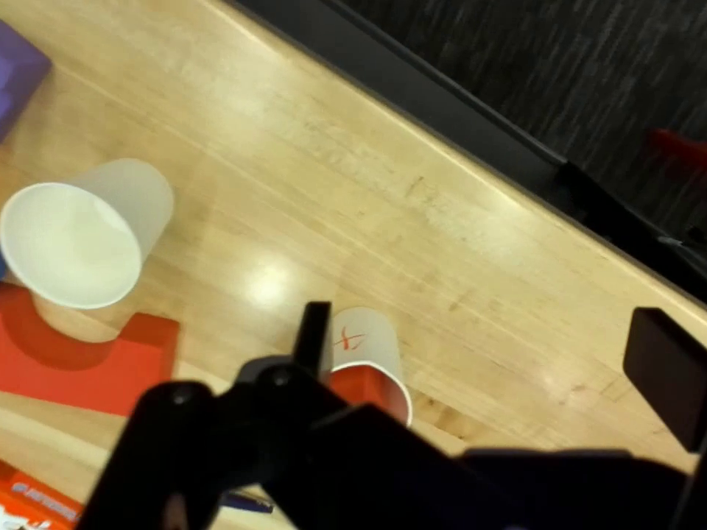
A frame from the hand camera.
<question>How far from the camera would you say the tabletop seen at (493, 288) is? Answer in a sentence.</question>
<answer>The camera is 41.3 cm from the tabletop seen at (493, 288).</answer>
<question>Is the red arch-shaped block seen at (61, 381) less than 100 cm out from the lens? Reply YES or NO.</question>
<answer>YES.</answer>
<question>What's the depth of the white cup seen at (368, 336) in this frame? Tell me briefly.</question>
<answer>Around 38.8 cm.</answer>
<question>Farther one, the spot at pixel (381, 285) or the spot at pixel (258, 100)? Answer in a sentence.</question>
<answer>That's the spot at pixel (381, 285).</answer>
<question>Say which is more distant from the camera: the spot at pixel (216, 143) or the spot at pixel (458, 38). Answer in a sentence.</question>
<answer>It would be the spot at pixel (458, 38).</answer>
